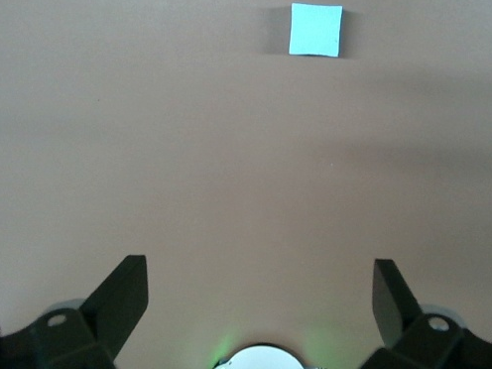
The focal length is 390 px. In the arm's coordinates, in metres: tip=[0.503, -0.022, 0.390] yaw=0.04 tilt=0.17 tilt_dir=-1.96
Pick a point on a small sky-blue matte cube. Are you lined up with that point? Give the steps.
Small sky-blue matte cube: pixel (315, 24)
Spot straight below the gripper: (296, 112)
Offset right in the picture ≈ 0.027 m
Offset up in the picture ≈ 0.118 m
Picture right, in the arm's axes = (cos(yaw), sin(yaw)) = (cos(0.04), sin(0.04)) = (0.999, 0.040)
Picture up, in the arm's axes = (-sin(yaw), cos(yaw)) = (-0.040, 0.999)
Move = offset right × picture right + offset up × picture up = 0.027 × (0.999, 0.040) + 0.118 × (-0.040, 0.999) = (0.022, 0.119) m
New position = tip + move = (0.503, -0.022) + (0.022, 0.119) = (0.525, 0.097) m
Length of the move = √(0.022² + 0.119²) = 0.121 m
Lined up (within 0.02 m)? 0.121 ≥ 0.02, so no
